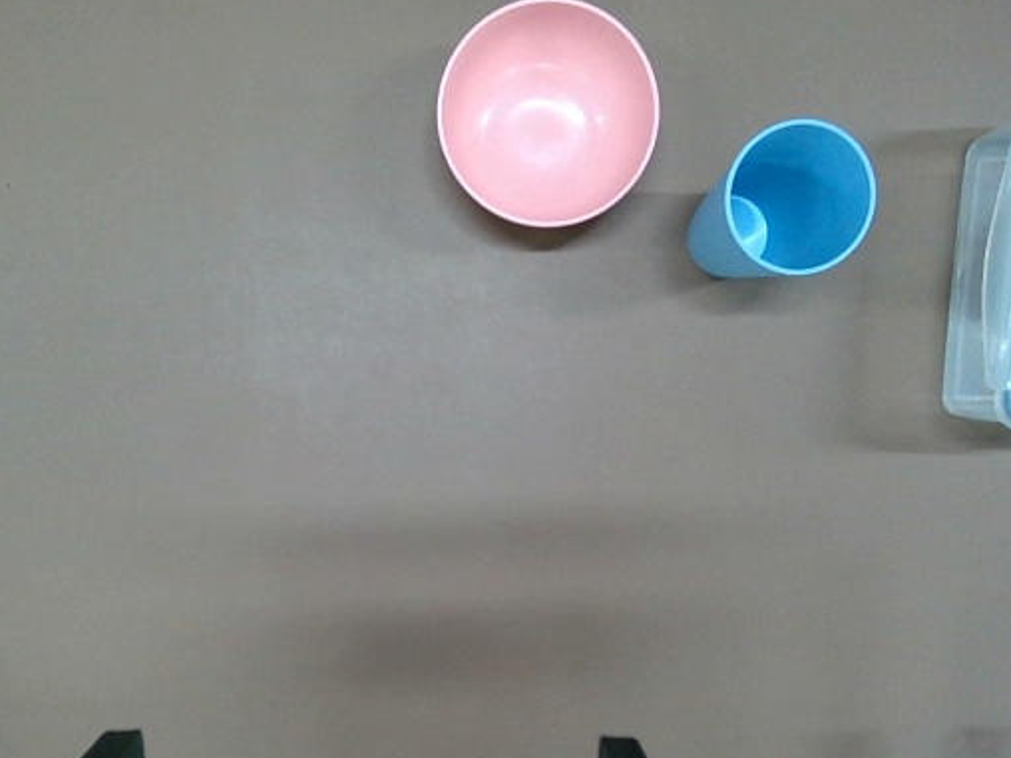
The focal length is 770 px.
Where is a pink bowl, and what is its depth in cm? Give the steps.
Position in the image: (550, 90)
Edge pixels: (438, 111), (657, 111)
Size in pixels = 657 − 438 = 219 px
True size ≈ 13.4 cm
Depth = focal length × true size / size in pixels = 770 × 13.4 / 219 = 47.1 cm
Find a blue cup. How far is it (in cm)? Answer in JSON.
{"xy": [789, 211], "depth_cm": 49.0}
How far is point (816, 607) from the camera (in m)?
0.55
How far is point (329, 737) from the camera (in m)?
0.56
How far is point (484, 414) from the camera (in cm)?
53.7
